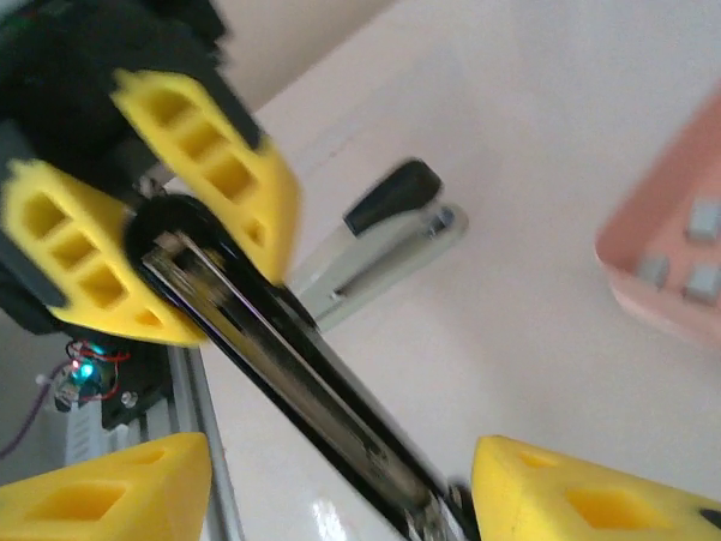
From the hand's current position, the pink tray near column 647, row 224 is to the right.
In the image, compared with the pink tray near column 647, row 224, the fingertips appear lower.
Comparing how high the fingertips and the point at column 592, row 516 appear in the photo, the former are higher.
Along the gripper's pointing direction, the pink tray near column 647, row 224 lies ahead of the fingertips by 17.0 cm.
